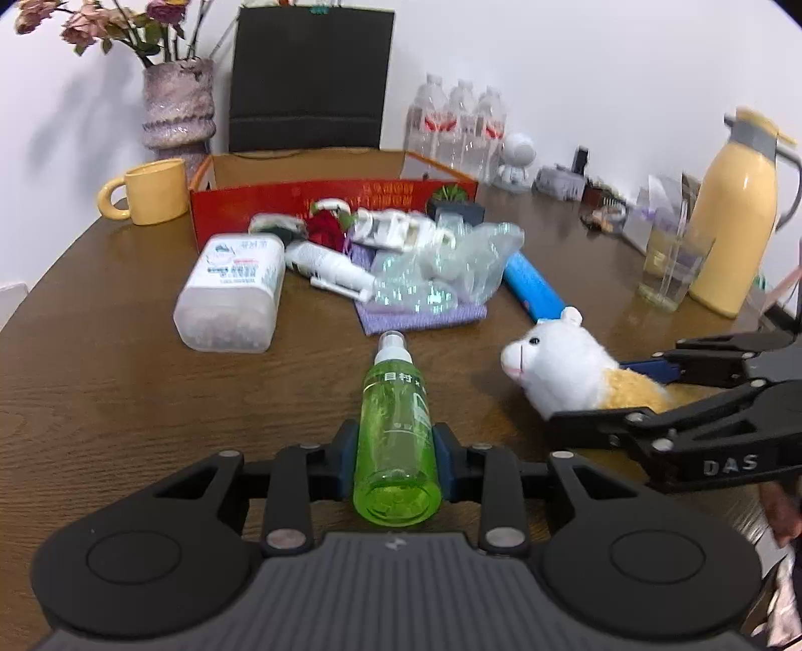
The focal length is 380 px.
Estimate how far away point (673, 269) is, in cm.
34.4
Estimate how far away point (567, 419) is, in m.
0.156
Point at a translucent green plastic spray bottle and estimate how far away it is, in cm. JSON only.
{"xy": [396, 489], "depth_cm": 10.8}
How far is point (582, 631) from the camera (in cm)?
3.5
